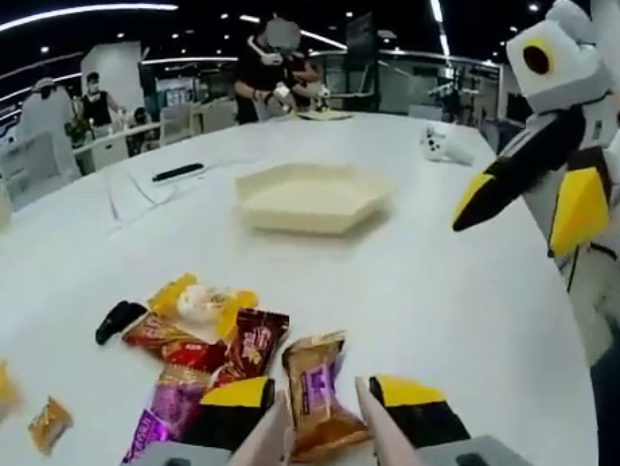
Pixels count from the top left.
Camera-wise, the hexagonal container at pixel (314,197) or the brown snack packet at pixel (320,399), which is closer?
The brown snack packet.
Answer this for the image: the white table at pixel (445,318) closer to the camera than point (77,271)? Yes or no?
Yes.
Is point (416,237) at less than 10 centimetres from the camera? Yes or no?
No.
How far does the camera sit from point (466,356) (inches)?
6.4 inches.
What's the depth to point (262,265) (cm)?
26.6 centimetres.
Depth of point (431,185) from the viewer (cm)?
47.3 centimetres.
